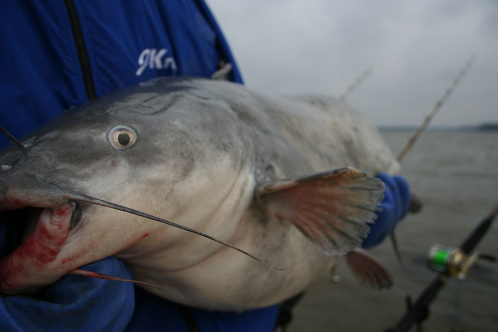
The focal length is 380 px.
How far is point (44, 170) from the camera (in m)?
0.227
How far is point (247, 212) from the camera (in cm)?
31.9
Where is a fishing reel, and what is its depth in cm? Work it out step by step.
Pixel: (451, 261)
Edges: (427, 258), (493, 260)
Size in the image = sqrt((493 - 427)^2 + (260 - 258)^2) = 66 px
Physical size: about 11.0 cm
Distance from the camera = focal length * physical size / size in the image = 380 * 11.0 / 66 = 63.3 cm
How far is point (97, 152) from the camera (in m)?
0.244
